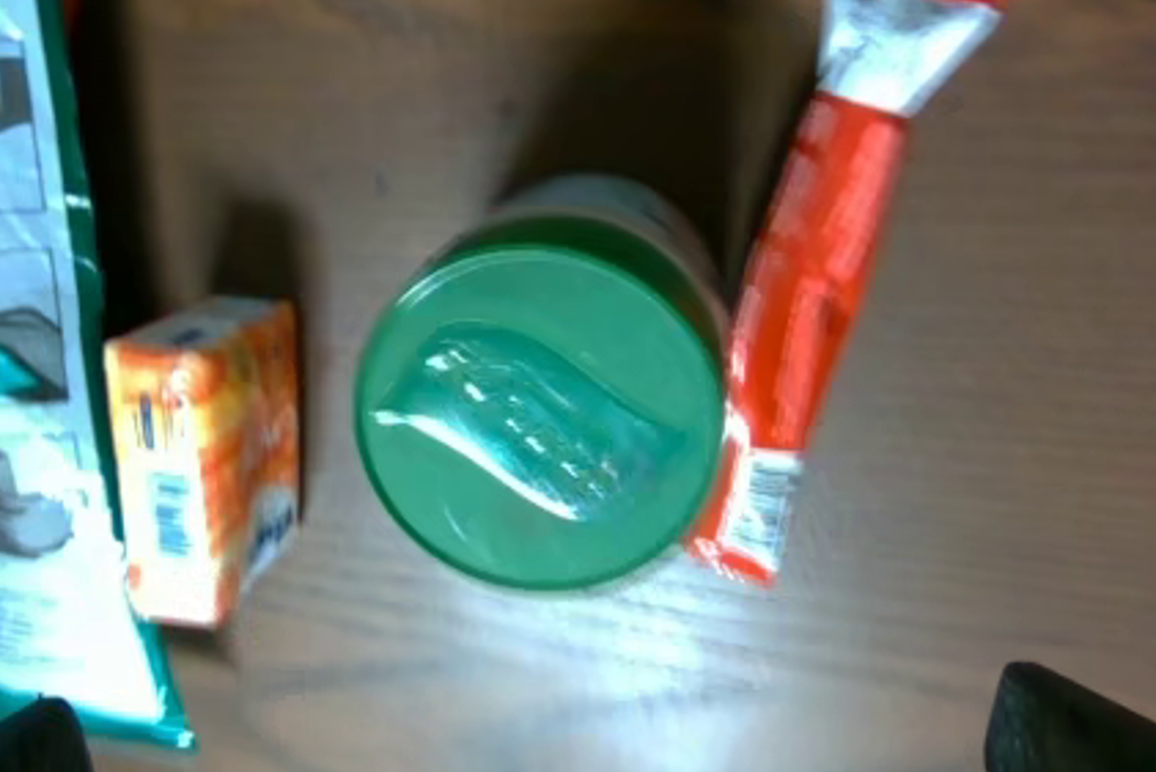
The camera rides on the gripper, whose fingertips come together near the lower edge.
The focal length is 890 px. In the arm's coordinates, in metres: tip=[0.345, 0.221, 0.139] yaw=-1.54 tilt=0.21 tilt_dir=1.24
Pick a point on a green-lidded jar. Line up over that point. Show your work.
Green-lidded jar: pixel (539, 394)
Going straight down, the gripper lands at: (593, 505)
Gap right in the image: about -0.009 m
Gap up in the image: about 0.020 m
Image right, in the arm's axes = (cos(yaw), sin(yaw)) = (cos(-1.54), sin(-1.54)) = (0.031, -1.000)
Image up, in the arm's axes = (-sin(yaw), cos(yaw)) = (1.000, 0.031)
Move = gap right * image right + gap up * image up = -0.009 * (0.031, -1.000) + 0.020 * (1.000, 0.031) = (0.020, 0.010) m
New position = tip + move = (0.345, 0.221) + (0.020, 0.010) = (0.365, 0.231) m
Distance to move = sqrt(0.020^2 + 0.010^2) = 0.022 m
Already lined up (within 0.02 m)? 0.022 >= 0.02, so no
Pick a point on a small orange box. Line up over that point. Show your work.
Small orange box: pixel (204, 369)
Going straight down, the gripper lands at: (593, 505)
Gap right in the image: about -0.095 m
Gap up in the image: about 0.009 m
Image right, in the arm's axes = (cos(yaw), sin(yaw)) = (cos(-1.54), sin(-1.54)) = (0.031, -1.000)
Image up, in the arm's axes = (-sin(yaw), cos(yaw)) = (1.000, 0.031)
Move = gap right * image right + gap up * image up = -0.095 * (0.031, -1.000) + 0.009 * (1.000, 0.031) = (0.006, 0.095) m
New position = tip + move = (0.345, 0.221) + (0.006, 0.095) = (0.351, 0.316) m
Distance to move = sqrt(0.006^2 + 0.095^2) = 0.095 m
Already lined up (within 0.02 m)? 0.095 >= 0.02, so no
